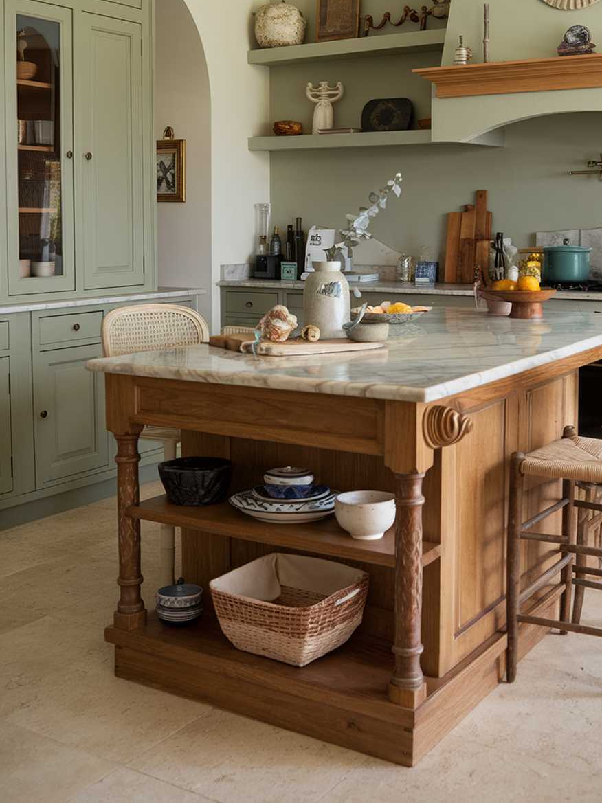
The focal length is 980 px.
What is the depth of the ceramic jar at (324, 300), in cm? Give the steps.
Opposite edges: (327, 260), (326, 340)
Real size ≈ 23.9 cm
Apparent size = sqrt((327 - 326)^2 + (340 - 260)^2) = 80 px
Distance = focal length * real size / apparent size = 980 * 23.9 / 80 = 292.8 cm
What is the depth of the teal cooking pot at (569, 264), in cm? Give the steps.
Opposite edges: (543, 264), (590, 264)
Real size ≈ 23.8 cm
Apparent size = 590 - 543 = 47 px
Distance = focal length * real size / apparent size = 980 * 23.8 / 47 = 496.3 cm
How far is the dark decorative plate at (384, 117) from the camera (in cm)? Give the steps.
Opposite edges: (360, 116), (414, 114)
Real size ≈ 30.8 cm
Apparent size = sqrt((414 - 360)^2 + (116 - 114)^2) = 54 px
Distance = focal length * real size / apparent size = 980 * 30.8 / 54 = 559.0 cm
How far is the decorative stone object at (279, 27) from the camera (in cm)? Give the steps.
Opposite edges: (253, 24), (306, 24)
Real size ≈ 31.2 cm
Apparent size = 306 - 253 = 53 px
Distance = focal length * real size / apparent size = 980 * 31.2 / 53 = 576.9 cm
